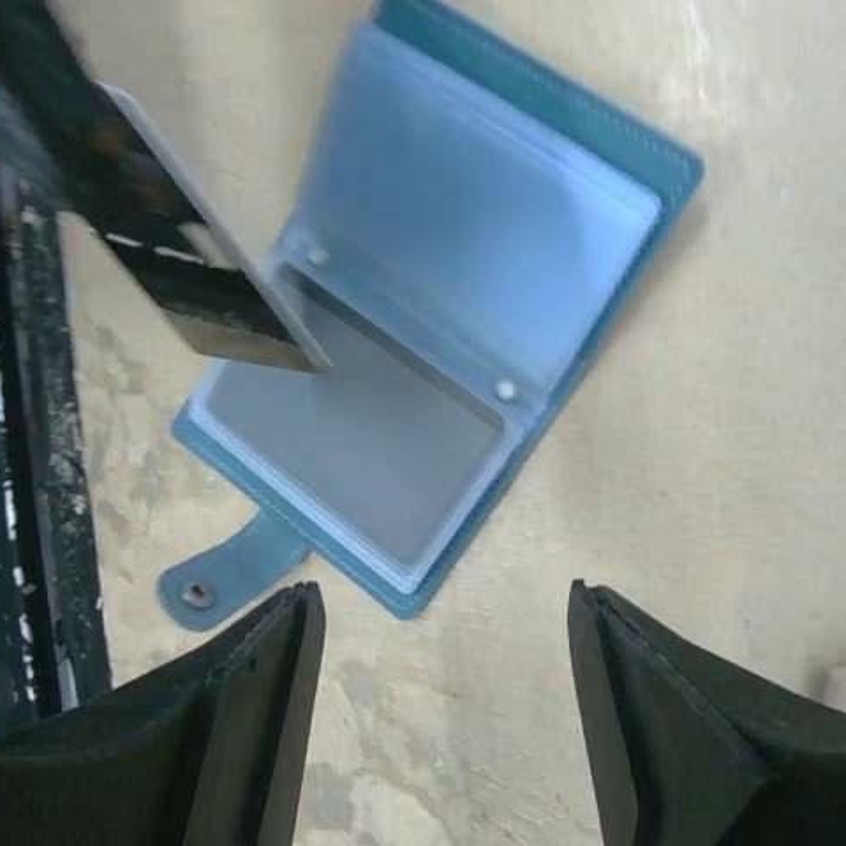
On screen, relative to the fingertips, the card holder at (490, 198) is higher.
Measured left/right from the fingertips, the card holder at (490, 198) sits 0.5 in right.
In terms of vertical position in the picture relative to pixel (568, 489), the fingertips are further down.
